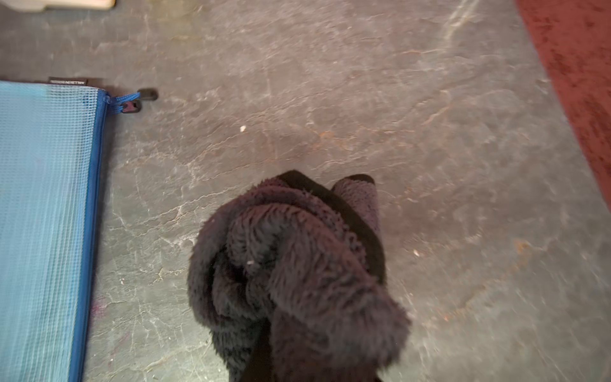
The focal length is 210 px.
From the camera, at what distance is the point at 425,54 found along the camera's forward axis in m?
0.31

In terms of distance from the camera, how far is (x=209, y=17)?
0.936 feet

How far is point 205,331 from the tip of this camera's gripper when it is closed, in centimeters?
15.4

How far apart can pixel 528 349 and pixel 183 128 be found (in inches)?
17.03

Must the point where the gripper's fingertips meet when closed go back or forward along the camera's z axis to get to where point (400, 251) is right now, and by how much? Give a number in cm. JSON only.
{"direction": "forward", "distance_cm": 13.9}

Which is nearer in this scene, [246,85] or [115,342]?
[115,342]

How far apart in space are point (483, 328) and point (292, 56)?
0.37 meters

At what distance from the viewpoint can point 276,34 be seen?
0.949ft

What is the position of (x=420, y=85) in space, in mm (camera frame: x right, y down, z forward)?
(162, -132, 293)

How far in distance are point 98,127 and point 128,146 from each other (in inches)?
1.29

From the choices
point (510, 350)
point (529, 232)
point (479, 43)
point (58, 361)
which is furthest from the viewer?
point (479, 43)

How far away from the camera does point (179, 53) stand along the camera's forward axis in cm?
26.8

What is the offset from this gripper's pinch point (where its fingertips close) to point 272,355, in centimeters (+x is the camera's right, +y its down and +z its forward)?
(-0.9, -0.9, -3.7)

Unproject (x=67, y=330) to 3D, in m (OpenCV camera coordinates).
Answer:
(-0.204, 0.115, 0.186)

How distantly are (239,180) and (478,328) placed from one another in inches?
11.45

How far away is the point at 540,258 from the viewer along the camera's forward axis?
0.813 feet

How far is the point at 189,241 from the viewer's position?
0.21 metres

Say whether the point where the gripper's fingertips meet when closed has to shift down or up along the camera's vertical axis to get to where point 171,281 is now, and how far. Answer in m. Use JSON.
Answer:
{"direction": "down", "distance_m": 0.032}

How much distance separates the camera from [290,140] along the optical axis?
0.25 meters

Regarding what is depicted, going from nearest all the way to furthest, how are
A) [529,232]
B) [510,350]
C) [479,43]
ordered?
[510,350]
[529,232]
[479,43]

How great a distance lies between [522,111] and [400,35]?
0.646ft

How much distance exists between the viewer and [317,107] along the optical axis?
0.27 metres

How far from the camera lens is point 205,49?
27.3cm

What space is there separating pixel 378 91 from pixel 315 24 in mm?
127

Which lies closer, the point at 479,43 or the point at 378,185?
the point at 378,185

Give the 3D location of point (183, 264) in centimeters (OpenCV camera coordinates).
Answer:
(-11.6, 6.9, 21.0)
